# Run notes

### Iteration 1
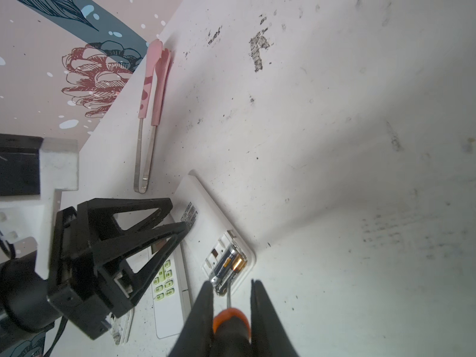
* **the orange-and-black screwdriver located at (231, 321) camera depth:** 6.9cm
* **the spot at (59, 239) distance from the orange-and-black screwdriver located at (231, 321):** 17.5cm

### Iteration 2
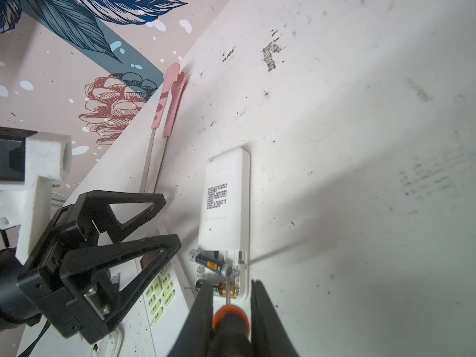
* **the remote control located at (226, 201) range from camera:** 18.8cm
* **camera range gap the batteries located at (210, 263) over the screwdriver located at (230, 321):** 10.0cm
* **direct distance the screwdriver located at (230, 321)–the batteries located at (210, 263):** 10.4cm

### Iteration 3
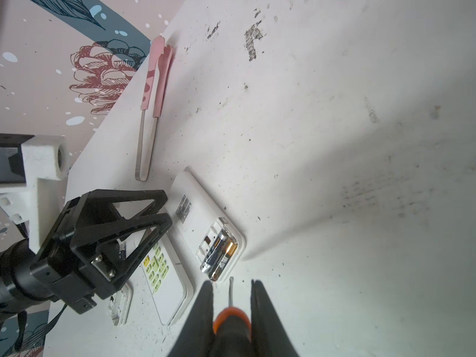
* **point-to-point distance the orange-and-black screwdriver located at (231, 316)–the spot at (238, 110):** 19.7cm
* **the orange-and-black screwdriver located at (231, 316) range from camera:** 7.2cm
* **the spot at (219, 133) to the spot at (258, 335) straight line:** 20.8cm

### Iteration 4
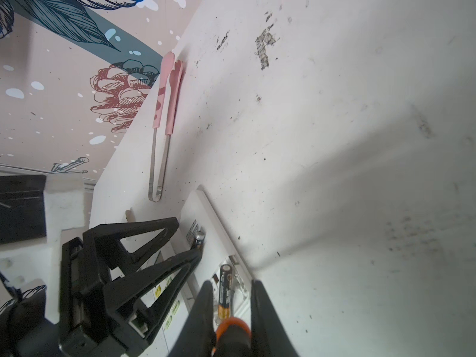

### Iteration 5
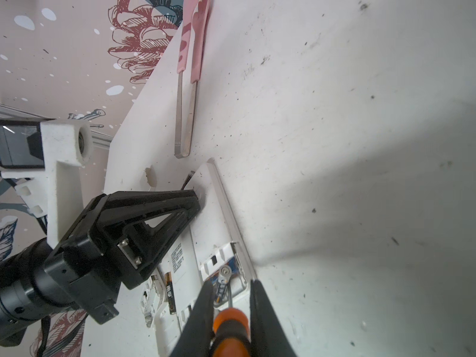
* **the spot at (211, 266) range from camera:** 17.3cm
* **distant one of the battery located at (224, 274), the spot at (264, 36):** the spot at (264, 36)
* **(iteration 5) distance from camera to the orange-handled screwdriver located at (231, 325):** 6.7cm

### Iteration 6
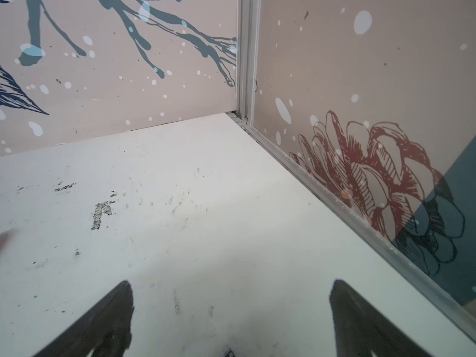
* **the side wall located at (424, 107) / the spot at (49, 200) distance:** 48.5cm
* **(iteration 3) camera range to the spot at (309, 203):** 16.1cm
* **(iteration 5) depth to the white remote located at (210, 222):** 18.8cm
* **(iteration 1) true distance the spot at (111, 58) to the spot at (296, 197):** 52.0cm
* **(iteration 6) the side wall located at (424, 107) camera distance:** 22.2cm
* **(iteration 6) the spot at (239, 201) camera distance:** 29.1cm
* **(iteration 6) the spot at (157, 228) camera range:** 25.1cm
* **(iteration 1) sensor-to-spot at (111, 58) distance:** 45.1cm
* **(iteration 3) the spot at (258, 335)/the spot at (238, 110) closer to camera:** the spot at (258, 335)
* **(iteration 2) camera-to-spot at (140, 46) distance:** 43.5cm
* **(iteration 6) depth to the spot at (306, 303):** 19.5cm
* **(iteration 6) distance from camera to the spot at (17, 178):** 30.9cm
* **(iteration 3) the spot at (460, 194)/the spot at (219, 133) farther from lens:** the spot at (219, 133)
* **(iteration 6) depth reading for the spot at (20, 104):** 36.0cm
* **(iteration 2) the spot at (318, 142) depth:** 16.6cm
